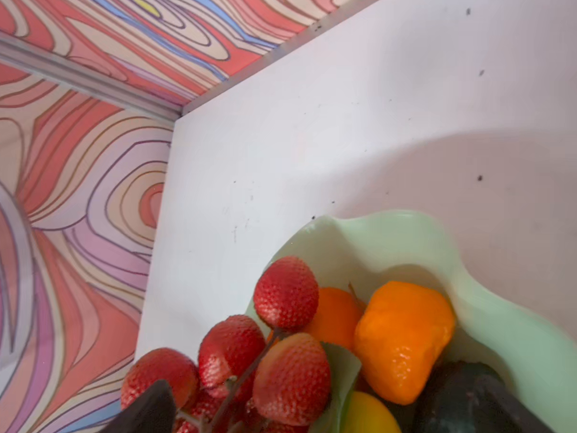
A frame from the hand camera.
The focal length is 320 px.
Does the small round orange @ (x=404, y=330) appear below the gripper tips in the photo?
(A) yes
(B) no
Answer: B
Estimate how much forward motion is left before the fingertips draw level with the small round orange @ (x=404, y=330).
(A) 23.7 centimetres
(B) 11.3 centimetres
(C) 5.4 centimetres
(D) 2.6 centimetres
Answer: C
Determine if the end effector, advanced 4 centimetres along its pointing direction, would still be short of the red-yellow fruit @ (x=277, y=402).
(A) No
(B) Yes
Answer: A
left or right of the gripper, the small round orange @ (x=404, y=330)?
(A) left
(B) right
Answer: B
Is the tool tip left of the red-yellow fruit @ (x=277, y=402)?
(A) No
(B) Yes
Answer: A
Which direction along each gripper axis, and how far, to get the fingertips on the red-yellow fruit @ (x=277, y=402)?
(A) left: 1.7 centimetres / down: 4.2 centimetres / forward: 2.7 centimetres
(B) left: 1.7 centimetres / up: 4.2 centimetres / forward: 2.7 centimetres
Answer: A
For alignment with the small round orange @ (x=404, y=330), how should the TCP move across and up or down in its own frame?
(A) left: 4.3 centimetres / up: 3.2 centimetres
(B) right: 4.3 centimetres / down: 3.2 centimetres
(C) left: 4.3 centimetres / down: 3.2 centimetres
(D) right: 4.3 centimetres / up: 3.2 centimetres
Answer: B
